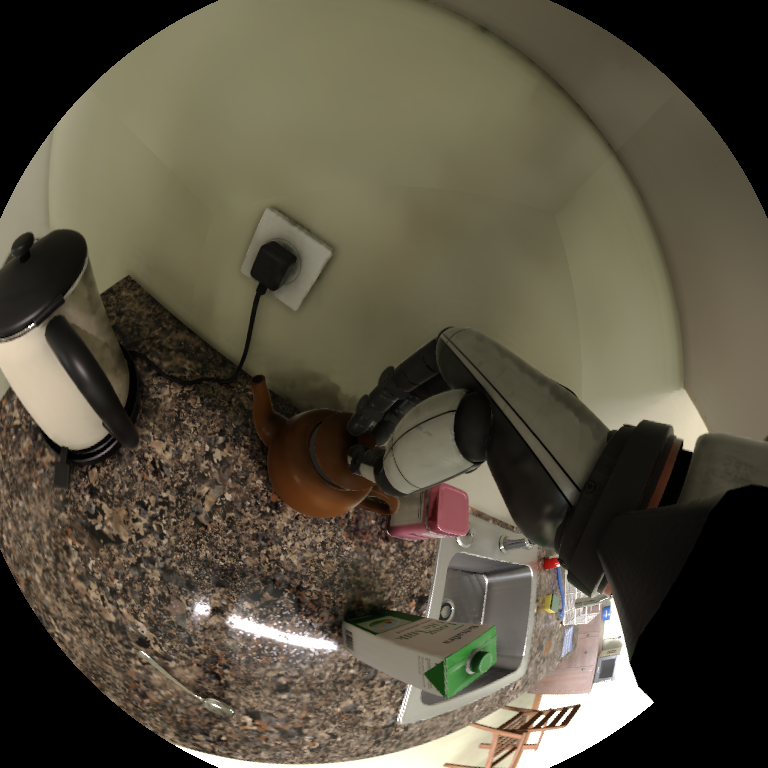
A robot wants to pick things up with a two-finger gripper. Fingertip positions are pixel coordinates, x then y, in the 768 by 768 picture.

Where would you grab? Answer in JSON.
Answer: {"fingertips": [[208, 712], [225, 695]]}

